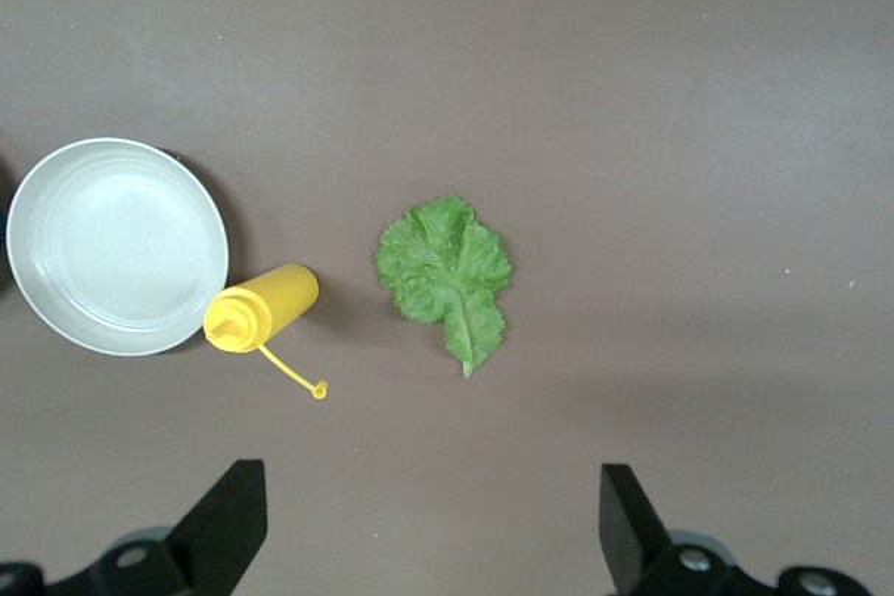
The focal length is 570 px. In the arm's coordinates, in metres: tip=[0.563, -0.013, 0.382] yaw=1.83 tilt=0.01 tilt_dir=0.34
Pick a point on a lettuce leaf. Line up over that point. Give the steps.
Lettuce leaf: pixel (444, 266)
Spot straight below the gripper: (459, 282)
Error right in the image ≈ -0.013 m
Error up in the image ≈ 0.015 m
Image right, in the arm's axes = (cos(yaw), sin(yaw)) = (cos(1.83), sin(1.83)) = (-0.256, 0.967)
Image up, in the arm's axes = (-sin(yaw), cos(yaw)) = (-0.967, -0.256)
Move = error right * image right + error up * image up = -0.013 * (-0.256, 0.967) + 0.015 * (-0.967, -0.256) = (-0.011, -0.016) m
Target = tip + move = (0.563, -0.013) + (-0.011, -0.016) = (0.552, -0.029) m
Distance to move = sqrt((-0.011)^2 + (-0.016)^2) = 0.019 m
Lined up already (within 0.02 m)? 0.019 < 0.02, so yes
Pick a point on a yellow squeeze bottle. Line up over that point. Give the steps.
Yellow squeeze bottle: pixel (254, 310)
Spot straight below the gripper: (459, 282)
Error right in the image ≈ -0.140 m
Error up in the image ≈ 0.002 m
Image right, in the arm's axes = (cos(yaw), sin(yaw)) = (cos(1.83), sin(1.83)) = (-0.256, 0.967)
Image up, in the arm's axes = (-sin(yaw), cos(yaw)) = (-0.967, -0.256)
Move = error right * image right + error up * image up = -0.140 * (-0.256, 0.967) + 0.002 * (-0.967, -0.256) = (0.034, -0.136) m
Target = tip + move = (0.563, -0.013) + (0.034, -0.136) = (0.597, -0.149) m
Distance to move = sqrt(0.034^2 + (-0.136)^2) = 0.140 m
Lined up already (within 0.02 m)? 0.140 >= 0.02, so no
